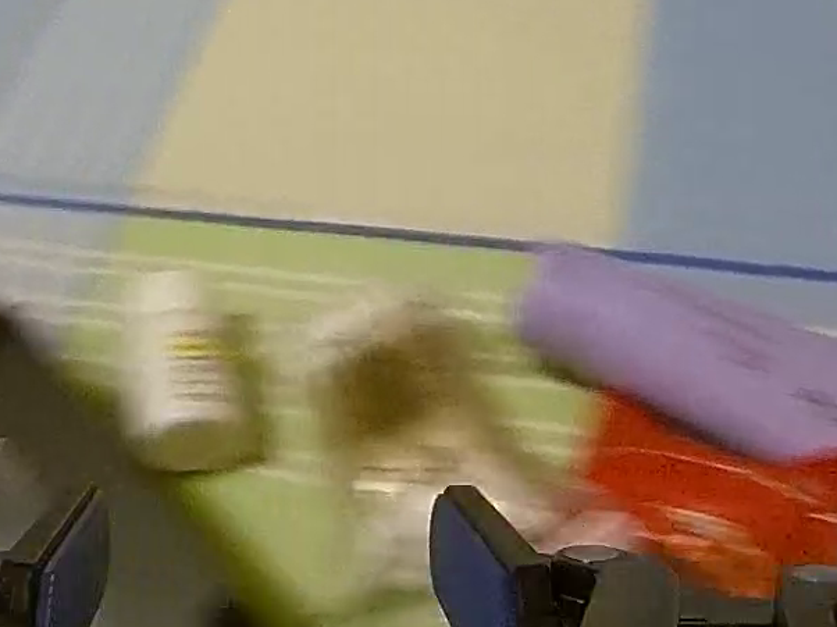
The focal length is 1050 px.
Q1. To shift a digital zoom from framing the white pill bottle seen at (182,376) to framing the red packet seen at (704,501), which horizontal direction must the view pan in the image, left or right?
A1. Right

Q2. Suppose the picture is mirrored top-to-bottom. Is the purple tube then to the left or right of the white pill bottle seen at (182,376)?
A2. Right

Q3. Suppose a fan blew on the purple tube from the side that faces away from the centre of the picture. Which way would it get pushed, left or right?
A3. Left

